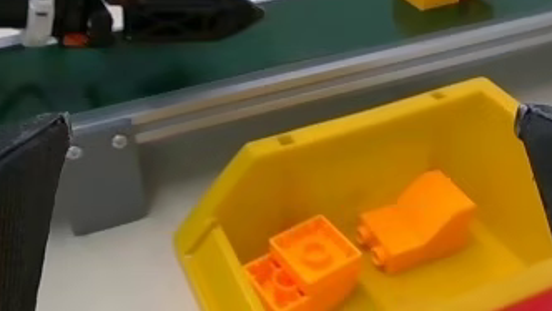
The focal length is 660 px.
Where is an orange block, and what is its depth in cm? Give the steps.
Position in the image: (424, 228)
Endpoints: (373, 256), (464, 196)
Span in pixels = sqrt((464 - 373)^2 + (256 - 196)^2) = 109 px
Actual span: about 5.5 cm
Depth = focal length * actual span / span in pixels = 660 * 5.5 / 109 = 33.3 cm
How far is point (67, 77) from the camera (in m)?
0.354
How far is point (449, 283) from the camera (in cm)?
31.7
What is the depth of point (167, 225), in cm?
35.6
